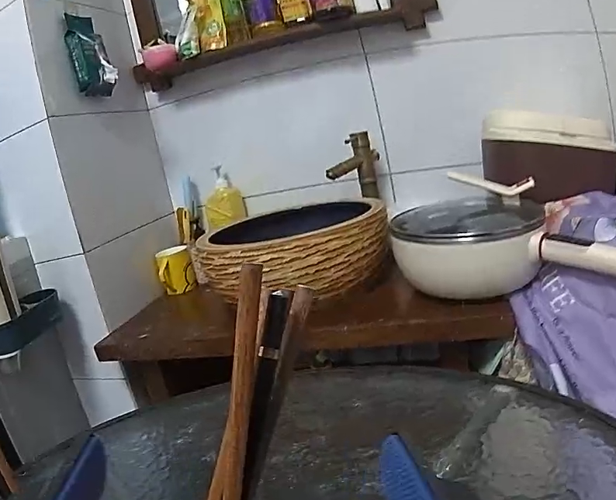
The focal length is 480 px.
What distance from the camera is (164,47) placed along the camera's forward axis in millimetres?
1090

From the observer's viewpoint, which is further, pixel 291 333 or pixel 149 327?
pixel 149 327

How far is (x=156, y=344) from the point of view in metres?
0.866

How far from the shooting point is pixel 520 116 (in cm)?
86.6

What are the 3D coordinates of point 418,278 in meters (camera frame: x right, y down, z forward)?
(0.185, 0.044, 0.783)

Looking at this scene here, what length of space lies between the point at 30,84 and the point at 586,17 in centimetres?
127.8

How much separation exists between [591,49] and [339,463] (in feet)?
3.616

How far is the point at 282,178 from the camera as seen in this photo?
47.66 inches

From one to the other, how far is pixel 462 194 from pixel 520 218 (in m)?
0.405

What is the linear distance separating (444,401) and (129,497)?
363 mm

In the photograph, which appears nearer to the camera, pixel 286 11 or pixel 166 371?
pixel 166 371

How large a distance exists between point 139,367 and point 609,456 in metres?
0.951

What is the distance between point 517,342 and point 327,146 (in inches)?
26.56

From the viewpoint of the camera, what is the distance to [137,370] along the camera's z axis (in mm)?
1016

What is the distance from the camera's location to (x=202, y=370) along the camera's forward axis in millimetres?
1007

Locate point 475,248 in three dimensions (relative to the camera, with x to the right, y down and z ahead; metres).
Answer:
(0.255, -0.007, 0.700)

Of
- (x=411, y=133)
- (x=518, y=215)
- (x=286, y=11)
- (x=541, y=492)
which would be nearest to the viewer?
(x=541, y=492)

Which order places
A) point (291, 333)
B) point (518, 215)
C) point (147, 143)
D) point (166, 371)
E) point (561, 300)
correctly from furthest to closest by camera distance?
1. point (147, 143)
2. point (166, 371)
3. point (518, 215)
4. point (561, 300)
5. point (291, 333)

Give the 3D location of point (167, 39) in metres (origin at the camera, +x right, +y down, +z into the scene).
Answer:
(-0.360, -0.585, 1.174)

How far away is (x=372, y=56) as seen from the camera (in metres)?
1.083

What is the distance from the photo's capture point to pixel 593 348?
24.05 inches

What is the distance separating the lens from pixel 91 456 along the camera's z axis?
4.01 inches
